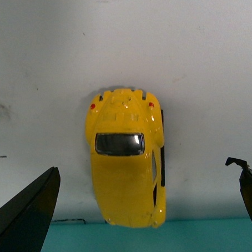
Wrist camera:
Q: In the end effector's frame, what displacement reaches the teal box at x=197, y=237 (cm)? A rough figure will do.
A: 5 centimetres to the right, 9 centimetres down, 2 centimetres forward.
